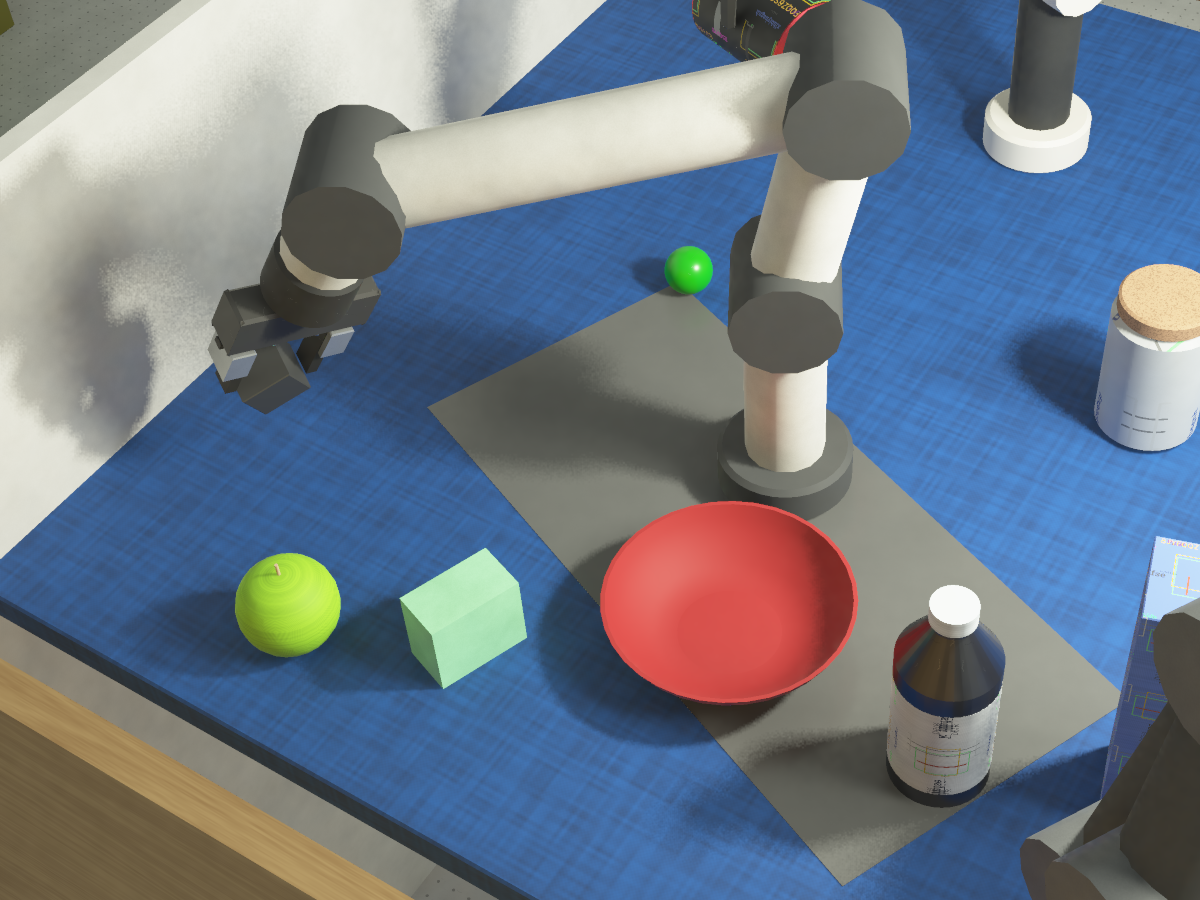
depth at the jar at x=1152, y=360: 137 cm
camera-to-block at x=464, y=617 distance: 130 cm
d(the block at x=464, y=617, the jar at x=1152, y=360): 52 cm
